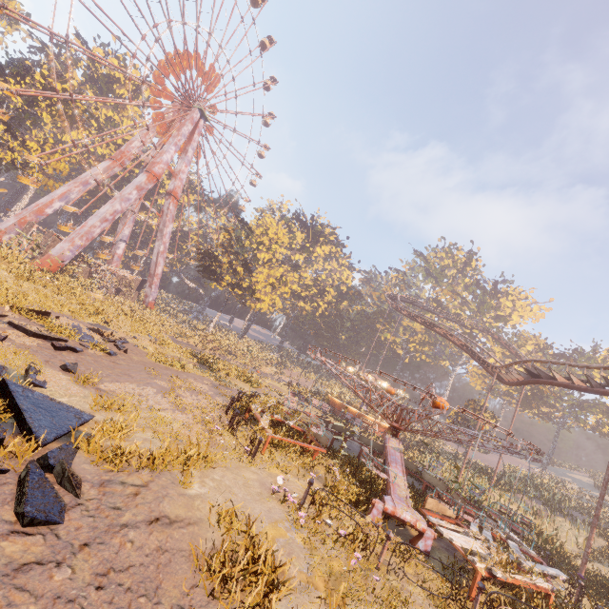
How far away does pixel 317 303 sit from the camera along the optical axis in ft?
190

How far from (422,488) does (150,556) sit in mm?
13804

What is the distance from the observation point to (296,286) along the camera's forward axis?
59156mm

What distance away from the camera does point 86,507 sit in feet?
15.8

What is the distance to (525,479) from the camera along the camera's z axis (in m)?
31.8

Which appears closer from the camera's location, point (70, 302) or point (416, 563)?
point (416, 563)

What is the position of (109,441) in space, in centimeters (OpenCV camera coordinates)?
(-443, 311, 694)

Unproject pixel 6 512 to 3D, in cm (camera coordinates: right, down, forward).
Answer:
(-401, 280, 409)

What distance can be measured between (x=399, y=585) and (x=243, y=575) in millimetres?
3744

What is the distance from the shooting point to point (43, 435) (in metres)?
5.44

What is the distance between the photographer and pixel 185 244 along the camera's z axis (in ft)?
238

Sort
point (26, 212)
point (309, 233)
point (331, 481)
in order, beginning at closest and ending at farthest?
point (331, 481), point (26, 212), point (309, 233)

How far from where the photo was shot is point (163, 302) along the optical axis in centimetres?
7994

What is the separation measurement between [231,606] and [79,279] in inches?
1454

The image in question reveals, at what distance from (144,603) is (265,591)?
60.5 inches

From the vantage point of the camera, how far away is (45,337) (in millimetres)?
11617

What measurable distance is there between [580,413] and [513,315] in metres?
22.6

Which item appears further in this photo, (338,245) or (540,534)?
(338,245)

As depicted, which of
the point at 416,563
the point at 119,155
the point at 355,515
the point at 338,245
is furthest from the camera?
the point at 338,245

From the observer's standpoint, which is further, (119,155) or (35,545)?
(119,155)

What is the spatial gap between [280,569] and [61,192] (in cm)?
4328

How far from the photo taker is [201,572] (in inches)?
181

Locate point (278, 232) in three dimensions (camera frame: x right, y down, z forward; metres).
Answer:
(-3.59, -9.87, 41.81)
